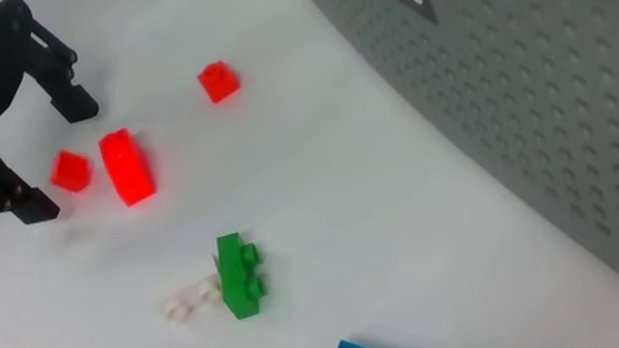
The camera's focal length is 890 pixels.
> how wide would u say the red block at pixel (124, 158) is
approx. 0.019 m
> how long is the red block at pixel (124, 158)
approx. 0.035 m
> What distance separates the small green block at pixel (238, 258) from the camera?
approx. 0.355 m
